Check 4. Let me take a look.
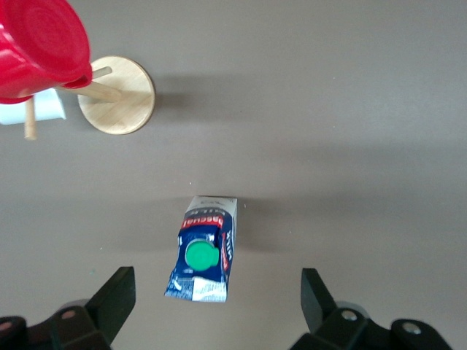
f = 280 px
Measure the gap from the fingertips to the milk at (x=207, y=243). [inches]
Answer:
Distance is 5.7 inches.
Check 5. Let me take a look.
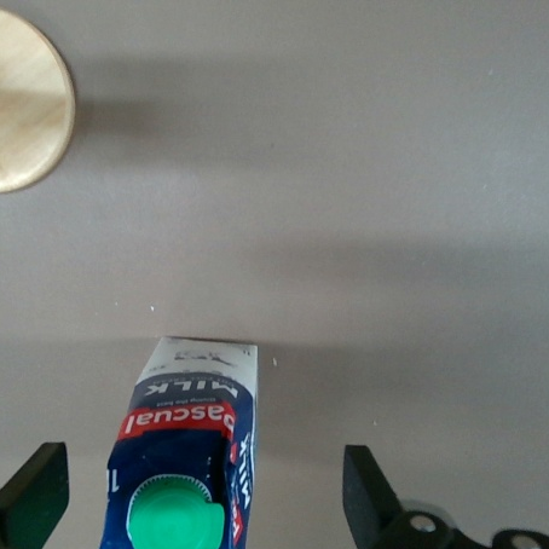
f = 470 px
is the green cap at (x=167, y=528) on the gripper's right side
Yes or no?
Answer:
No.
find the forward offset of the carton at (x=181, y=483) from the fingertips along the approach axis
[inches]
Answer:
0.3 inches ahead.
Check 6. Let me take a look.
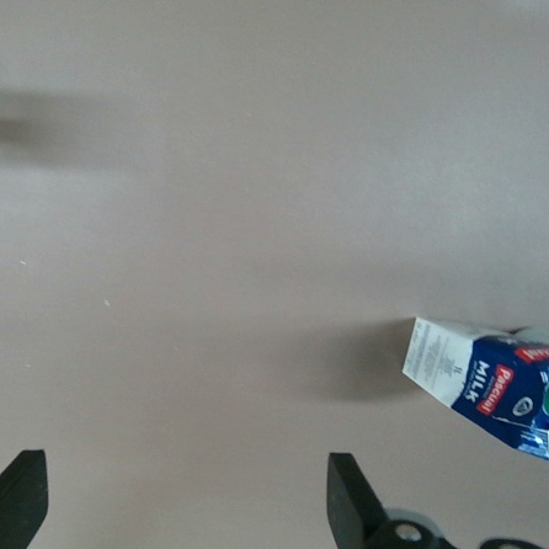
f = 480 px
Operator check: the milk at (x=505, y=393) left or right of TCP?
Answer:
For the milk at (x=505, y=393), it's right.
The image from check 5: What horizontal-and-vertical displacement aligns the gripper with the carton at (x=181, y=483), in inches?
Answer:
Adjust 0.4 inches to the left and 0.3 inches down.
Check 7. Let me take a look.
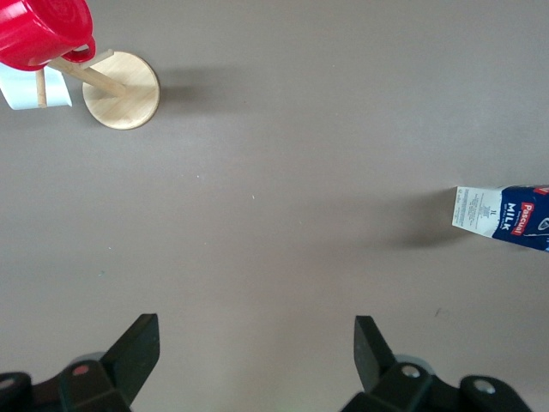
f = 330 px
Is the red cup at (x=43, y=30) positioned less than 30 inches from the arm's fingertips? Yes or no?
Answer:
Yes.
